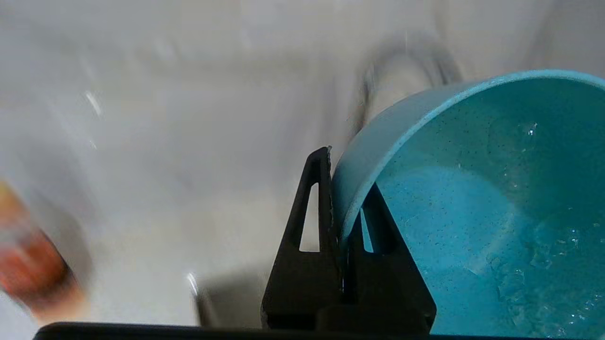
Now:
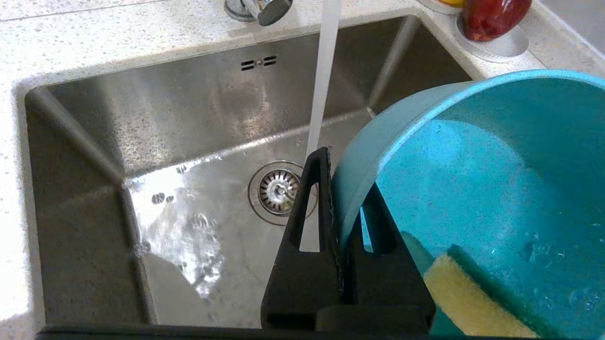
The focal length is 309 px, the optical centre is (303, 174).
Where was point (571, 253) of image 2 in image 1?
moved
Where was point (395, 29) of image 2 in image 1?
hidden
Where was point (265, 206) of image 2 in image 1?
out of view
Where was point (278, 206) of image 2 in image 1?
out of view
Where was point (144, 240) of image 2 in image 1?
out of view
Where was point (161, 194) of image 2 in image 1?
out of view
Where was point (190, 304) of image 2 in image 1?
out of view
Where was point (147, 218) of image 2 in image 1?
out of view
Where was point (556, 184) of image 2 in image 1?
moved
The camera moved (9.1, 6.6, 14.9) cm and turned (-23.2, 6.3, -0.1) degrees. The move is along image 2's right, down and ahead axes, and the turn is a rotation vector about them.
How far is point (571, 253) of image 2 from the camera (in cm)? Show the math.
Match in image 1: it moved, so can't triangulate
Depth ≈ 13.8 cm
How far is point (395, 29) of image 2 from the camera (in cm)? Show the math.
Match in image 1: hidden, so can't triangulate
Depth ≈ 45.7 cm
